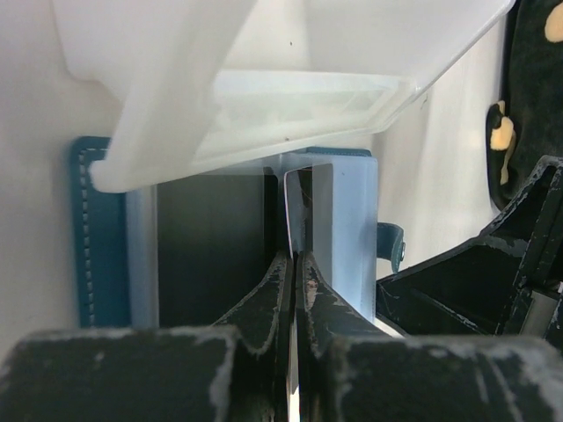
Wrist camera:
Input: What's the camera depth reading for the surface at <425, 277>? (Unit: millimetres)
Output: 186 mm
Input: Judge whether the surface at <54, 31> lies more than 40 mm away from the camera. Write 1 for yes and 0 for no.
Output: 1
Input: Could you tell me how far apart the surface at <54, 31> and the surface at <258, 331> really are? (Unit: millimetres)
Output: 84 mm
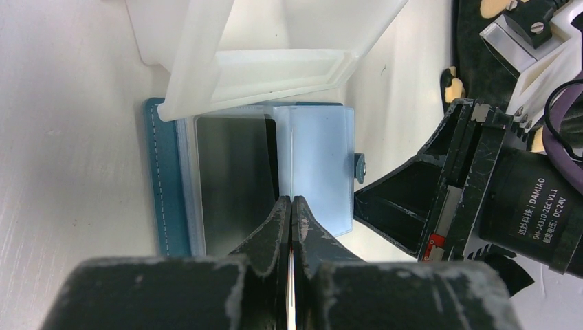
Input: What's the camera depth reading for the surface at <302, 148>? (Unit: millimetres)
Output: 194 mm
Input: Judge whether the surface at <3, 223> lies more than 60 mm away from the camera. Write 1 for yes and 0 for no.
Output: 1
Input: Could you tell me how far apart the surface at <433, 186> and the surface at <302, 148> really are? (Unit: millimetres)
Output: 87 mm
